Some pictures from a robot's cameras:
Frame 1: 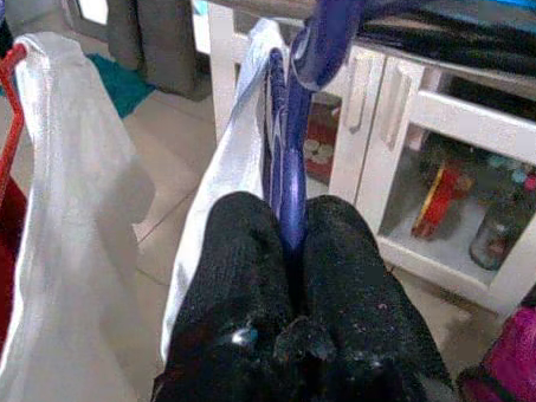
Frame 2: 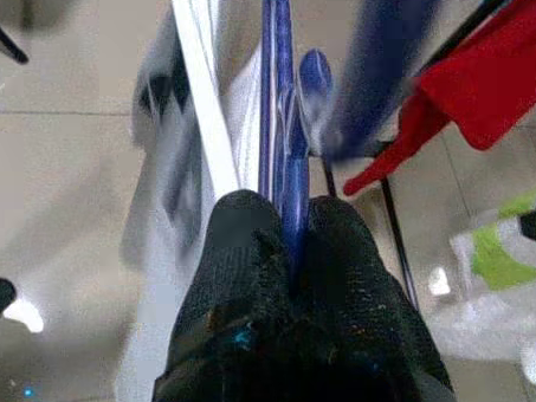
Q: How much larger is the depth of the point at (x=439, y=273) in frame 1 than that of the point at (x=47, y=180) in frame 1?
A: 28.6 inches.
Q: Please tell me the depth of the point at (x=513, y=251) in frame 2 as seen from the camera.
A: 28.8 inches.
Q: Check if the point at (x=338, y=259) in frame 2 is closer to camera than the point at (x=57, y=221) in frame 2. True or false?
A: True.
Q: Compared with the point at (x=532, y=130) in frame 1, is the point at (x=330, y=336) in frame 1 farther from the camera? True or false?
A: False.
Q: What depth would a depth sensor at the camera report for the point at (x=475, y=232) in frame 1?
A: 41.2 inches.
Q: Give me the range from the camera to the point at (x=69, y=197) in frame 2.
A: 33.4 inches.
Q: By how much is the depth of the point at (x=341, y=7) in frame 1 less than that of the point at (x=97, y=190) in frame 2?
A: 31.8 inches.
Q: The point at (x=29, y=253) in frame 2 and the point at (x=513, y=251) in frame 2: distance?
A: 30.4 inches.
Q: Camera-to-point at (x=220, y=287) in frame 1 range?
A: 2.6 inches.
